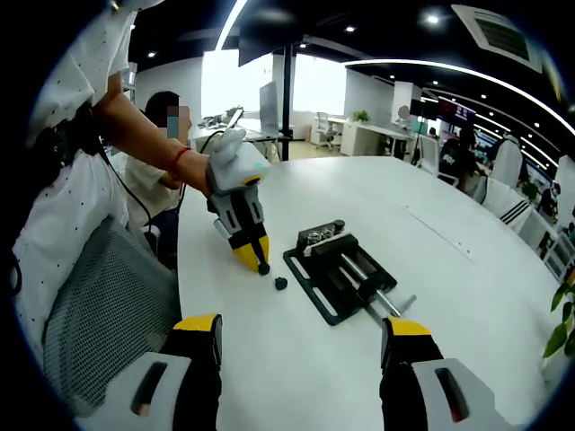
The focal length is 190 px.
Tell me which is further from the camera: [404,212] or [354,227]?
[404,212]

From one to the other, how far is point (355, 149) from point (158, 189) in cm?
377.4

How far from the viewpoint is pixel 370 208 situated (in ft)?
1.59

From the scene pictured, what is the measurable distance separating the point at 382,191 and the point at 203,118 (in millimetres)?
4172

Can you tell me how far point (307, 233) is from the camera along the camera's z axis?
31.4 cm

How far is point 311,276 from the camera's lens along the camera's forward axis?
0.29 m

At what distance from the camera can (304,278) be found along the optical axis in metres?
0.28

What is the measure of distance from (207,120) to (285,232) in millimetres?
3660

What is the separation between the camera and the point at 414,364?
0.223 ft

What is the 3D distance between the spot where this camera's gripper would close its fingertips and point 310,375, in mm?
117

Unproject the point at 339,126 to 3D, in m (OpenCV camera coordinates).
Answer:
(1.008, -2.390, 3.980)

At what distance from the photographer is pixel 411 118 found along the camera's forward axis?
329.0cm

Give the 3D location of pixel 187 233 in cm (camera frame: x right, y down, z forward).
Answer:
(-23.4, 1.5, 36.1)

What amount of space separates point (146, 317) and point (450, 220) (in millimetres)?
778

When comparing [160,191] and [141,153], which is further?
[160,191]

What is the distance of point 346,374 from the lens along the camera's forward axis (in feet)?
0.55

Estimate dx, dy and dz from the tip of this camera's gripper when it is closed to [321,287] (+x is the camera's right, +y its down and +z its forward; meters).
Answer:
(0.033, 0.028, 0.146)

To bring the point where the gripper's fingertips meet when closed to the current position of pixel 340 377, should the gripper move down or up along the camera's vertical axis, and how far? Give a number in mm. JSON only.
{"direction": "down", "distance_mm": 112}

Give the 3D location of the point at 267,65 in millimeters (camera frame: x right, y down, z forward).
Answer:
(-671, -3703, 3174)

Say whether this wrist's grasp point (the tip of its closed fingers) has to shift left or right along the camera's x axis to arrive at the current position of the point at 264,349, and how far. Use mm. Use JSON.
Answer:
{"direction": "left", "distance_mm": 43}

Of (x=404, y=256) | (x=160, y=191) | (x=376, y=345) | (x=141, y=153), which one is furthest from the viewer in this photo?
(x=160, y=191)

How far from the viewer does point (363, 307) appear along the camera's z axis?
0.25 m

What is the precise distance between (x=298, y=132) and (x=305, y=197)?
15.270 feet

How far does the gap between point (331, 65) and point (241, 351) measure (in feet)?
18.80

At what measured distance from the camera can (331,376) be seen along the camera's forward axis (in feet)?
0.55

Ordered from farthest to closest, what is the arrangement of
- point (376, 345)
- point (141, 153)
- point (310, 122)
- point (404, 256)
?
point (310, 122), point (404, 256), point (141, 153), point (376, 345)

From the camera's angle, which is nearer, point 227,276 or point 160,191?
point 227,276
